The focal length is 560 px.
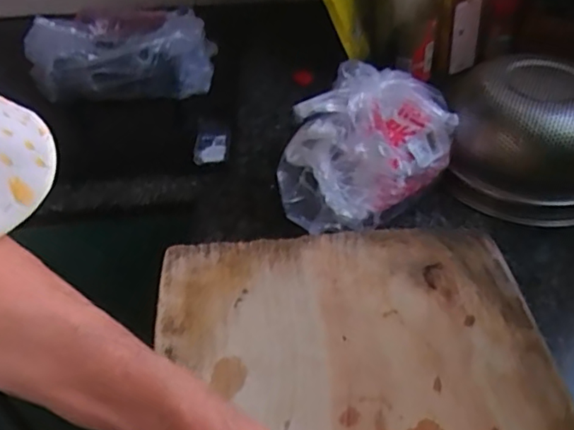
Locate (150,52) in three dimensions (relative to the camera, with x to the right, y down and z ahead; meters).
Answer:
(-0.170, -0.204, 0.721)

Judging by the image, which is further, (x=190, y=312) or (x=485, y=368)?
(x=190, y=312)

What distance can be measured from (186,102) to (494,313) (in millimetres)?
492

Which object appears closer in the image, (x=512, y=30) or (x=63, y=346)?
(x=63, y=346)

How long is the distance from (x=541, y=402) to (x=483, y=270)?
12.5 centimetres

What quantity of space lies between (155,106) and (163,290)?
0.354 metres

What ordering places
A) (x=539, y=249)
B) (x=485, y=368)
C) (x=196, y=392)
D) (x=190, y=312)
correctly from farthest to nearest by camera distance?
(x=539, y=249) > (x=190, y=312) > (x=485, y=368) > (x=196, y=392)

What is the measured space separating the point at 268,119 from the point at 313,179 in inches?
9.02

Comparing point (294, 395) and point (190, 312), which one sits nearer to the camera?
point (294, 395)

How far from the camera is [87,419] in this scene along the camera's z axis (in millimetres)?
300

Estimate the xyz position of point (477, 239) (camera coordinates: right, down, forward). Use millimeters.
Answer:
(175, 22, 498)

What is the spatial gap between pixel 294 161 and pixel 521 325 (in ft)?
0.825

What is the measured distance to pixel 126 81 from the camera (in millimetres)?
752

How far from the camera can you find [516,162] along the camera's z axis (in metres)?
0.544

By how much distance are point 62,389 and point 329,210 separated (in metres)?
0.295

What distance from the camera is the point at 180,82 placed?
0.760m

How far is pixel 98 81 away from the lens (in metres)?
0.752

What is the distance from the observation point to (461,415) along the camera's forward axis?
1.253 ft

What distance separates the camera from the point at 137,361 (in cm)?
29.0

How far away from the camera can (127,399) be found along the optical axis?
288 mm

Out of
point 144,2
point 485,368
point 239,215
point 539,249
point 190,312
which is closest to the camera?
point 485,368

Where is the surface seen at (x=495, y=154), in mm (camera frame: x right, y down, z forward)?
(213, -62, 555)

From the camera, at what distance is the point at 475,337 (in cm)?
42.2
